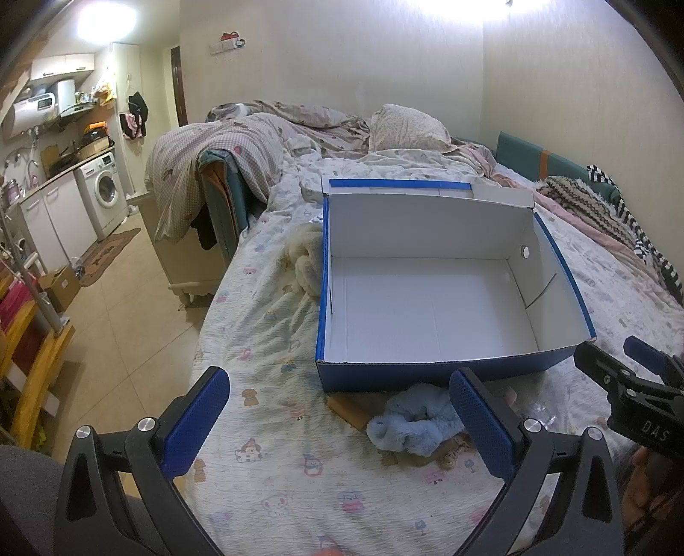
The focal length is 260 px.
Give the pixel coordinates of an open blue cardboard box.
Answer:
(444, 374)

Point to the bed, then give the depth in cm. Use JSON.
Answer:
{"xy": [256, 324], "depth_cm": 37.6}

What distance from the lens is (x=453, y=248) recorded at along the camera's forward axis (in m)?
0.406

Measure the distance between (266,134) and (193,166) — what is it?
0.400m

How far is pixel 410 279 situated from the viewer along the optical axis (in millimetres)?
401

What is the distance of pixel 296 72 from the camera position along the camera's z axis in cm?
122.1

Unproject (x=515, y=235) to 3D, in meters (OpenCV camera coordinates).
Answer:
(0.302, -0.096, 0.370)

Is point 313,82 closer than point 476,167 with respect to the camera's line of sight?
No

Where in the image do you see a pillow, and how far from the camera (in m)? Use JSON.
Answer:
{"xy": [406, 128], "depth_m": 1.081}

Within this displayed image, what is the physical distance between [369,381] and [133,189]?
339.2 cm

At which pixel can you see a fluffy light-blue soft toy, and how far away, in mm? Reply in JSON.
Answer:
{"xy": [410, 430], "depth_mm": 206}

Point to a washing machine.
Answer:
[102, 192]

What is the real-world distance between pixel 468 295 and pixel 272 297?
1.035 feet

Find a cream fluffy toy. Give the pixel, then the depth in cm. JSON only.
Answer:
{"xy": [306, 261], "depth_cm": 40.3}

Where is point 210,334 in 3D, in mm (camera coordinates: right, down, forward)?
(-199, 67, 368)

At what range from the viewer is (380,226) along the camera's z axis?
0.376 m

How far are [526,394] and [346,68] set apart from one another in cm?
185.0

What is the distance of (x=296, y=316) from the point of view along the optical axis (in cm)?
39.7

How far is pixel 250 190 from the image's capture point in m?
0.623

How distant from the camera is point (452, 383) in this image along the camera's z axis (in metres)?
0.104

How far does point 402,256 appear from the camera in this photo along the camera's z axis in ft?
1.401

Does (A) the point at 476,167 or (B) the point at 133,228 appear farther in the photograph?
(B) the point at 133,228

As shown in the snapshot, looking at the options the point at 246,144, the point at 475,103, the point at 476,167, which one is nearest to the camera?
the point at 246,144
